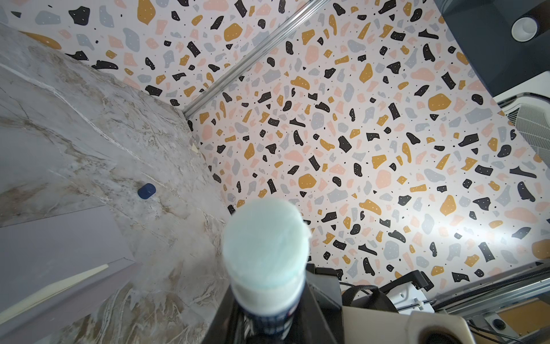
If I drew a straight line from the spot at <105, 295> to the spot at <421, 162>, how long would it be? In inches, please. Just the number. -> 34
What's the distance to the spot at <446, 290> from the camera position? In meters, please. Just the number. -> 0.62
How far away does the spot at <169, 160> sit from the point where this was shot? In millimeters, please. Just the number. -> 557
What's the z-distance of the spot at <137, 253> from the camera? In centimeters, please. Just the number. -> 35
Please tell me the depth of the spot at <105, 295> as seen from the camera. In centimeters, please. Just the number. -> 28
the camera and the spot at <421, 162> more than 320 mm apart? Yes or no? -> Yes.
